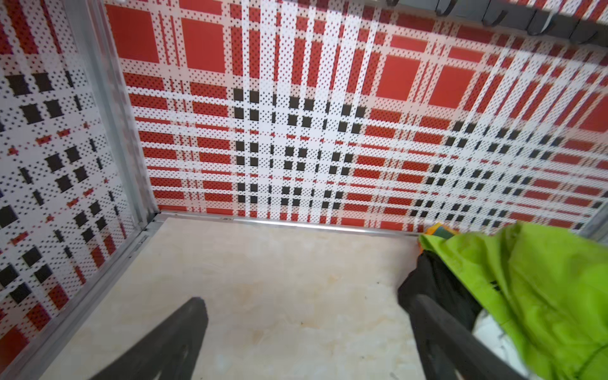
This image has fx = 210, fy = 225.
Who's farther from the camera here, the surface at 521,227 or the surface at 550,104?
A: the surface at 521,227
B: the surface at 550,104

B

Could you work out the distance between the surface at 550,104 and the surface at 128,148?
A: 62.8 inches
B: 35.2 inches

B

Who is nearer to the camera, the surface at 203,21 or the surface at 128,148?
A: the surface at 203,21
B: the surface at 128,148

A

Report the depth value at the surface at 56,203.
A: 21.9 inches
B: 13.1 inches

B

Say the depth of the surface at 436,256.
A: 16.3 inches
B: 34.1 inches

A

